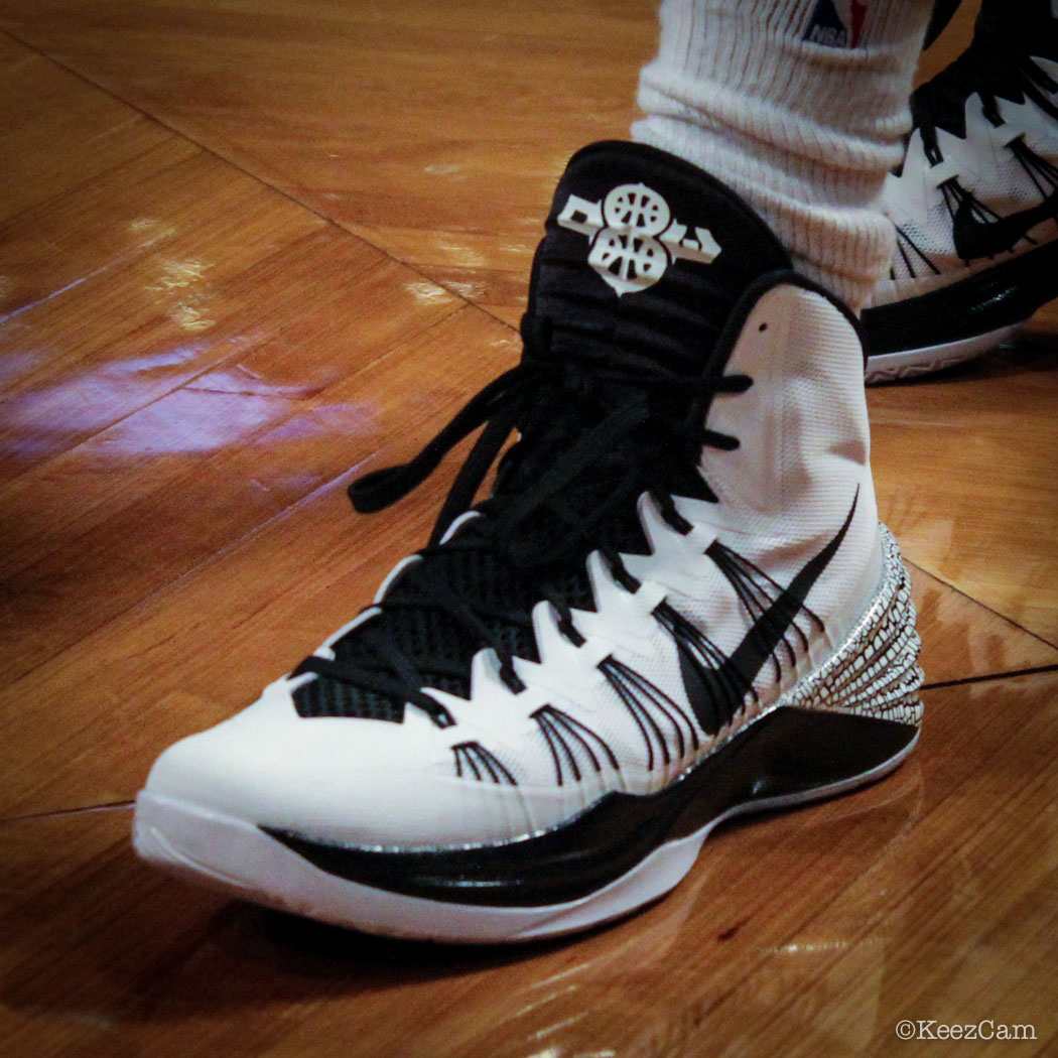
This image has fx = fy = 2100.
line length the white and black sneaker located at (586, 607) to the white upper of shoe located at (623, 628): 15 mm
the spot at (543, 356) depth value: 750 mm
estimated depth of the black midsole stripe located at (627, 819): 725 mm
